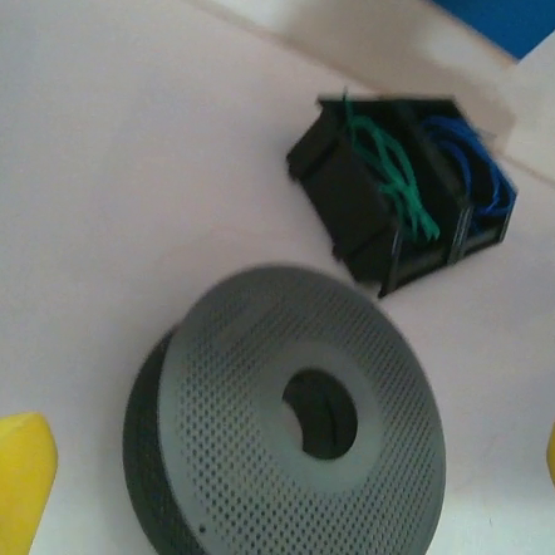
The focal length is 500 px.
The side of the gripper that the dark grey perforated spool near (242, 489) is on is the left.
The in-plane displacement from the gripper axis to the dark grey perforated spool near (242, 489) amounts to 27 millimeters left and 140 millimeters down.
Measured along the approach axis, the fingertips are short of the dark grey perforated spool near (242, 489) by 100 millimeters.
